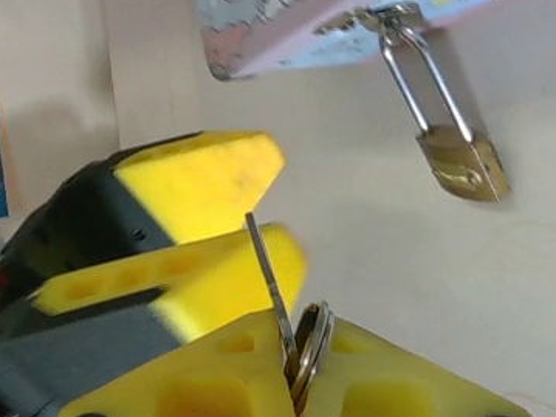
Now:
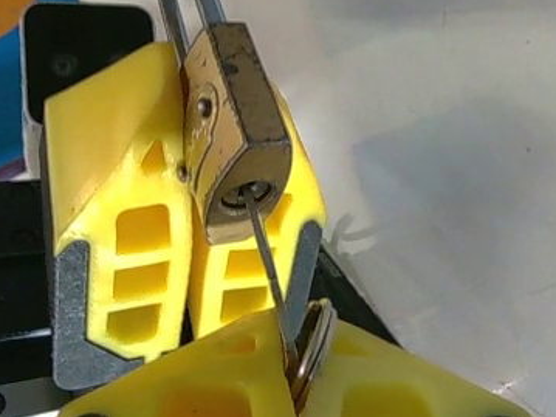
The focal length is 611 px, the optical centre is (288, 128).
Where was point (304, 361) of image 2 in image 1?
on the gripper
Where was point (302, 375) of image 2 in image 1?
on the gripper
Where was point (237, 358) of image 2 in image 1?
on the gripper
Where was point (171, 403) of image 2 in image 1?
on the gripper
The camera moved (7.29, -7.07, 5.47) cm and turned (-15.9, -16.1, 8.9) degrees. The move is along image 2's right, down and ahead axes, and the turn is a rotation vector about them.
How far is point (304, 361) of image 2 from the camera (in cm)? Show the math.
Same point in image 1: it moves with the camera, so can't triangulate
Depth: about 7.5 cm
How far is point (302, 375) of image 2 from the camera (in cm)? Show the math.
Same point in image 1: it moves with the camera, so can't triangulate
Depth: about 7.2 cm
